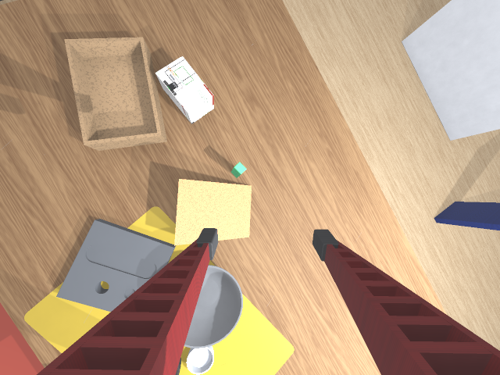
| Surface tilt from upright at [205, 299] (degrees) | 90 |
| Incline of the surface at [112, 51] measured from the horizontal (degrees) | 89 |
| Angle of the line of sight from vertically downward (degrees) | 11 |
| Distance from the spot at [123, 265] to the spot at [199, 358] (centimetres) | 24.0 |
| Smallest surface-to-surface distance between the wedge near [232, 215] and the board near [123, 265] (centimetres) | 2.0 |
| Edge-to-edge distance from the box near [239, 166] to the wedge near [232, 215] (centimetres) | 1.4 |
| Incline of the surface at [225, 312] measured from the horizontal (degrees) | 50 |
